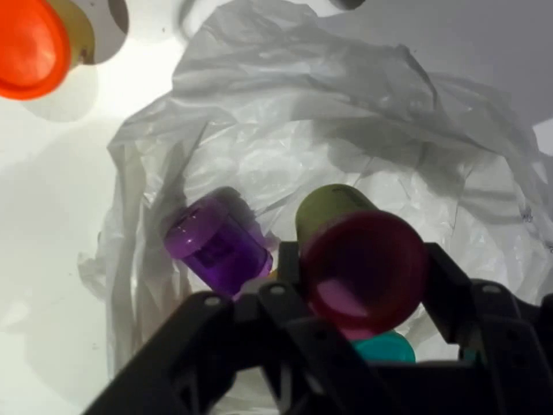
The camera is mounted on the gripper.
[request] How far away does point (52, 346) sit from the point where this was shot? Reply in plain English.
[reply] The distance between the lens and point (52, 346) is 13.5 in.
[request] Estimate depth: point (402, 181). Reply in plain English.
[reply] As far as I can tell, point (402, 181) is 10.8 in from the camera.
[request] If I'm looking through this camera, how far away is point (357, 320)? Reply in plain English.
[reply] Relative to the camera, point (357, 320) sits at a depth of 6.3 in.
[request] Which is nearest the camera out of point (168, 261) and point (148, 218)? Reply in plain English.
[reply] Between point (148, 218) and point (168, 261), the nearer to the camera turns out to be point (148, 218).
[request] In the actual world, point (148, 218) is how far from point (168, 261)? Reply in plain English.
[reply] A straight line from point (148, 218) to point (168, 261) would be 2.2 in long.
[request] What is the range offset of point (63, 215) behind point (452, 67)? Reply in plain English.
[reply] How much farther point (63, 215) is than point (452, 67) from the camera: 1.7 in.
